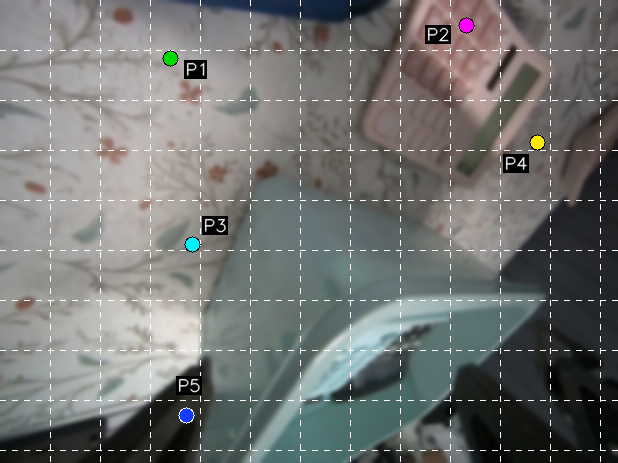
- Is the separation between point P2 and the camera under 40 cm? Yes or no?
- Yes.
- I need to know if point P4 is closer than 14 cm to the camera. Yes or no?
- No.
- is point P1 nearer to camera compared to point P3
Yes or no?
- Yes.
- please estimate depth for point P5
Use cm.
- It's 8.7 cm away.
